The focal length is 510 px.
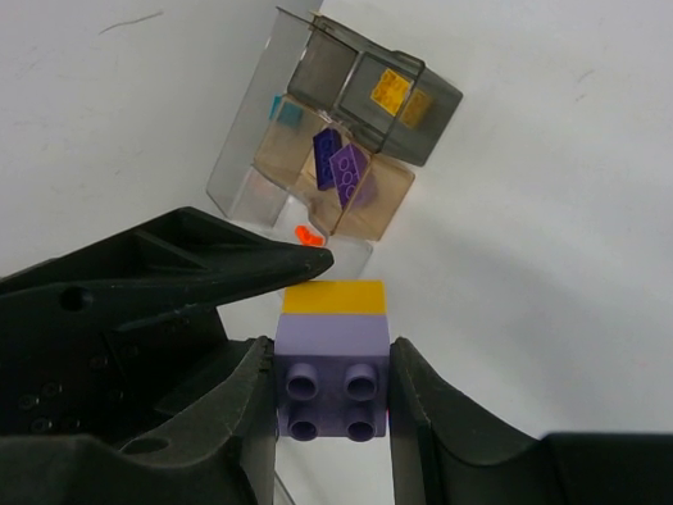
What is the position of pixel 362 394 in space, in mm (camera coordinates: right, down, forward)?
(7, 38, 133)

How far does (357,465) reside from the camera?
468 millimetres

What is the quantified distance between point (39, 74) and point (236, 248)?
19.79 inches

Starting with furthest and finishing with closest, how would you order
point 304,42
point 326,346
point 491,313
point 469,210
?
1. point 304,42
2. point 469,210
3. point 491,313
4. point 326,346

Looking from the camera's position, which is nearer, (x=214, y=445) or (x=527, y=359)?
(x=214, y=445)

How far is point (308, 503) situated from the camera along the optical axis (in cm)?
50.7

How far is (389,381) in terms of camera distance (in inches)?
5.30

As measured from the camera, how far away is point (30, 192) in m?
0.62

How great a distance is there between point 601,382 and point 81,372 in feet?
1.01

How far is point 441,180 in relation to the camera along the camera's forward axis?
0.44m

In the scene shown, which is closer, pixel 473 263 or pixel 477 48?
pixel 473 263

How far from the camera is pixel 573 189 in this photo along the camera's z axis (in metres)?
0.36

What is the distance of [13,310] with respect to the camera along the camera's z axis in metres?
0.15

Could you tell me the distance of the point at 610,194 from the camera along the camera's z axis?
1.119 ft

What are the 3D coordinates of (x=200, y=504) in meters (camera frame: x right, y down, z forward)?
(-0.016, 0.030, 0.060)

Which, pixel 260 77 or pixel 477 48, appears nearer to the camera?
pixel 477 48

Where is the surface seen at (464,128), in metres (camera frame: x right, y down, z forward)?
(0.110, -0.106, 0.435)

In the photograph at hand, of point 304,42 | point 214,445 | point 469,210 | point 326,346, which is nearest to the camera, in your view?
point 214,445

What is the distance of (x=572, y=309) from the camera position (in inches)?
13.73

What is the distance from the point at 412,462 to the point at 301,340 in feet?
0.17

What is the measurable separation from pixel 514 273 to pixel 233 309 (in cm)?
38.4

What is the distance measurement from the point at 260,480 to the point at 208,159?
2.185ft

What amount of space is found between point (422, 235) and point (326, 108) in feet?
0.61
